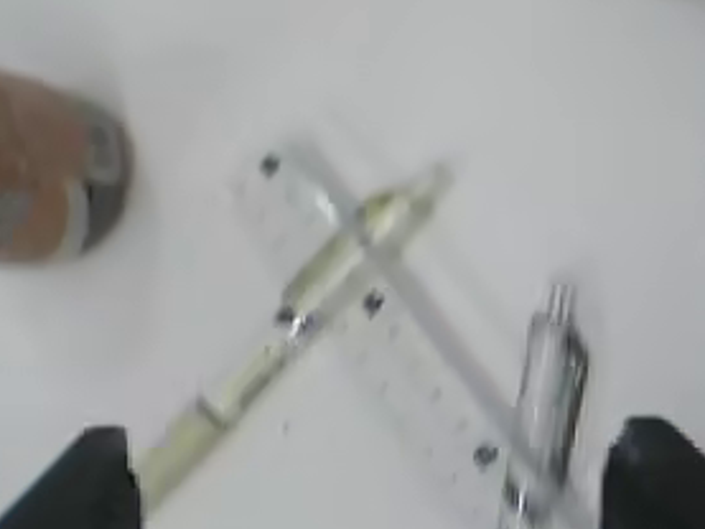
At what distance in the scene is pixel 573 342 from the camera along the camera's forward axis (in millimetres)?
317

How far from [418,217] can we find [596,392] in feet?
0.216

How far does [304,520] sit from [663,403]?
102 millimetres

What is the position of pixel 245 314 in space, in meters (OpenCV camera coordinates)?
(-0.030, 0.014, 0.356)

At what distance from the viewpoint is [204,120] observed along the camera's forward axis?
365mm

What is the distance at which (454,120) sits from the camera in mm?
337

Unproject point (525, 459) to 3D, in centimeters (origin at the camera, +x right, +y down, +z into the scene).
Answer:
(4.3, 4.9, 31.5)

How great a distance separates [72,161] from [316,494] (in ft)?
0.370

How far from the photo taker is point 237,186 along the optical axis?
1.181ft

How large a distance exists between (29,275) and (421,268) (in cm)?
12.6

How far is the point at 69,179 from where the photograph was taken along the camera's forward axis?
13.42 inches

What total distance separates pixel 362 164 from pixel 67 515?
25.3cm

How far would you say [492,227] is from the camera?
1.087ft

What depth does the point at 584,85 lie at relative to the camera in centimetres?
32.6

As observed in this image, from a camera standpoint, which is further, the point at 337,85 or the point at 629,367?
the point at 337,85

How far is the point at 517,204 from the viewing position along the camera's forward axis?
329 mm

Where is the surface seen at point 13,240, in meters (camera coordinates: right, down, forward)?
(-0.090, -0.007, 0.334)

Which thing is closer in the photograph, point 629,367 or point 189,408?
point 629,367

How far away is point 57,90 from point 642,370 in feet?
0.591

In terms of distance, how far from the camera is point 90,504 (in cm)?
10.1
